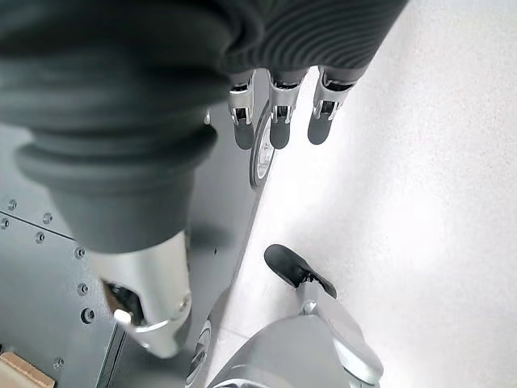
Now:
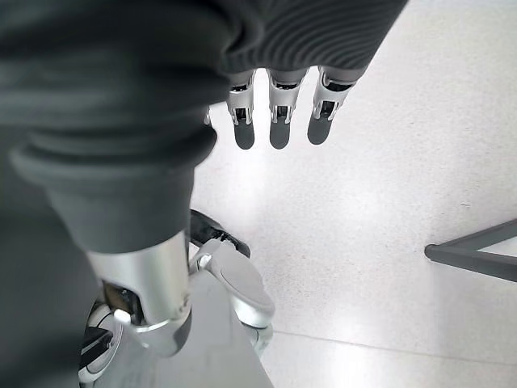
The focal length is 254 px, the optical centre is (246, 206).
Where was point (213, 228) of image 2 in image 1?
[301, 267]
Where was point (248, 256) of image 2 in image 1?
[336, 298]
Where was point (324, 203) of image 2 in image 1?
[420, 255]
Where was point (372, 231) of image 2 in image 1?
[474, 293]
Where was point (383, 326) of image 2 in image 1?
out of view
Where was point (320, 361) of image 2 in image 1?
out of view
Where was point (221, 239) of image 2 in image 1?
[310, 280]
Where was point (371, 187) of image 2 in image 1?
[475, 246]
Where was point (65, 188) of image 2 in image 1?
on the gripper
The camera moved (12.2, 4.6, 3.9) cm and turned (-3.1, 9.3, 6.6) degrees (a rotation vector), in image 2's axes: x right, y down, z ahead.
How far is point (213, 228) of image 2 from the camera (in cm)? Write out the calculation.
Match in image 1: (301, 267)
Lens distortion: small
Without the rotation = (301, 267) rotated by (3.1, -9.3, -6.6) degrees = (264, 247)
Parallax in x = 264 - 213 = 51 px
Pixels from centre = 264 - 246 = 18 px
Depth = (focal length * move right - pixels from centre * move ahead) / parallax = (254 * 12.2 - 18 * 3.9) / 51 = (3098.8 - 70.2) / 51 = 3028.6 / 51 = 59.4 cm
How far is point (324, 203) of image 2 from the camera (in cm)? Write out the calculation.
Match in image 1: (420, 255)
Lens distortion: small
Without the rotation = (420, 255) rotated by (3.1, -9.3, -6.6) degrees = (367, 221)
Parallax in x = 367 - 324 = 43 px
Pixels from centre = 367 - 246 = 121 px
Depth = (focal length * move right - pixels from centre * move ahead) / parallax = (254 * 12.2 - 121 * 3.9) / 43 = (3098.8 - 471.9) / 43 = 2626.9 / 43 = 61.1 cm
